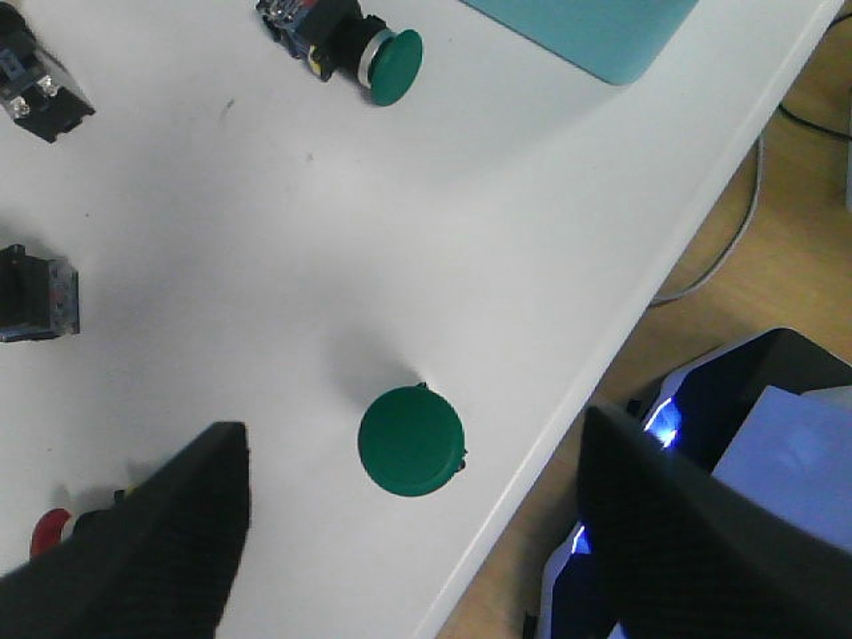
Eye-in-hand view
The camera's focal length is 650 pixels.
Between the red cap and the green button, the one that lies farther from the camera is the red cap.
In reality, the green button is 37 millimetres wide.
